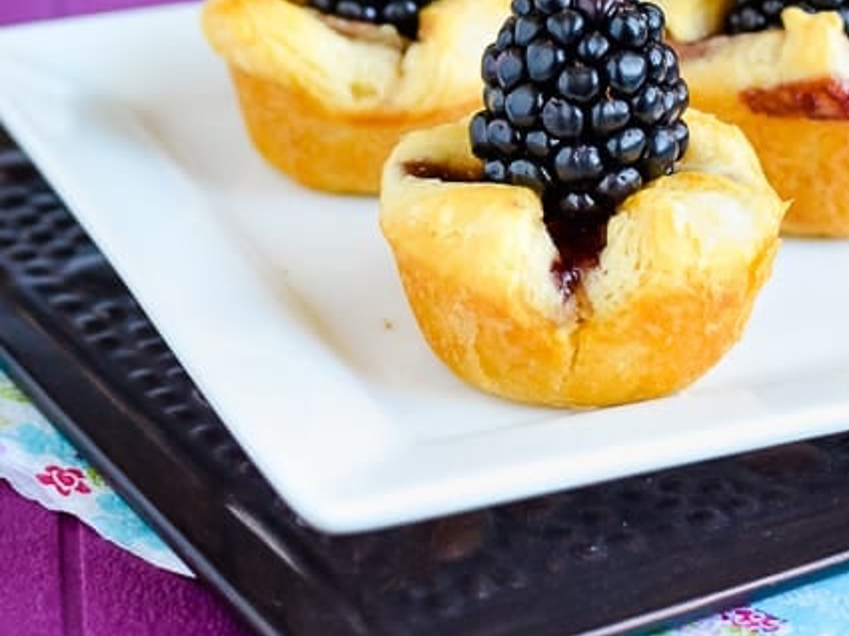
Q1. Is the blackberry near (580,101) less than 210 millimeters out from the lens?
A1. no

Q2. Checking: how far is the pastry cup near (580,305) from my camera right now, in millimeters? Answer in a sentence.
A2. The pastry cup near (580,305) is at a depth of 443 millimeters.

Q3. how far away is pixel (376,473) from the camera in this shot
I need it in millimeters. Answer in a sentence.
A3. Measured from the camera, pixel (376,473) is 422 millimeters away.

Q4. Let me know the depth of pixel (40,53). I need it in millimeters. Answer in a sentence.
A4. From the viewpoint of this photo, pixel (40,53) is 515 millimeters away.

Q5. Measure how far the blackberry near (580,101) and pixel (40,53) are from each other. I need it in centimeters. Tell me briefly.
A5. Straight-line distance, the blackberry near (580,101) to pixel (40,53): 10.3 centimeters.

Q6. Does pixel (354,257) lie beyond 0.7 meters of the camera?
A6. no

